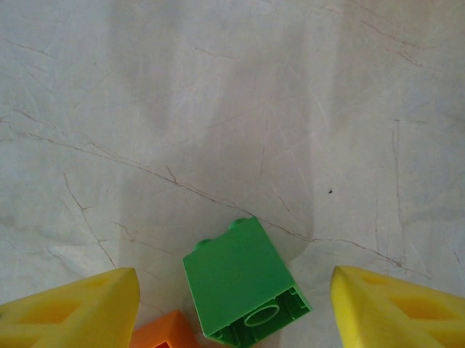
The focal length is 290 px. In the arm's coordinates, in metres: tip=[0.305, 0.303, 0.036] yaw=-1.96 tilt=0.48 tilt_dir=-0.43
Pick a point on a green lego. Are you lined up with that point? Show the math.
Green lego: at (248, 296)
Going straight down, the gripper lands at: (233, 282)
Offset right in the image ≈ 0.005 m
Offset up in the image ≈ -0.003 m
Image right, in the arm's axes = (cos(yaw), sin(yaw)) = (cos(-1.96), sin(-1.96)) = (-0.379, -0.925)
Image up, in the arm's axes = (-sin(yaw), cos(yaw)) = (0.925, -0.379)
Move = offset right × image right + offset up × image up = 0.005 × (-0.379, -0.925) + (-0.003) × (0.925, -0.379) = (-0.005, -0.003) m
Goal = tip + move = (0.305, 0.303) + (-0.005, -0.003) = (0.300, 0.300) m
Length of the move = √((-0.005)² + (-0.003)²) = 0.006 m
Lined up (within 0.02 m)? 0.006 < 0.02, so yes
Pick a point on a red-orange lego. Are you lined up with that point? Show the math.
Red-orange lego: at (170, 331)
Going straight down, the gripper lands at: (233, 282)
Offset right in the image ≈ -0.022 m
Offset up in the image ≈ -0.019 m
Image right, in the arm's axes = (cos(yaw), sin(yaw)) = (cos(-1.96), sin(-1.96)) = (-0.379, -0.925)
Image up, in the arm's axes = (-sin(yaw), cos(yaw)) = (0.925, -0.379)
Move = offset right × image right + offset up × image up = -0.022 × (-0.379, -0.925) + (-0.019) × (0.925, -0.379) = (-0.009, 0.028) m
Goal = tip + move = (0.305, 0.303) + (-0.009, 0.028) = (0.296, 0.331) m
Length of the move = √((-0.009)² + 0.028²) = 0.029 m
Lined up (within 0.02 m)? 0.029 ≥ 0.02, so no
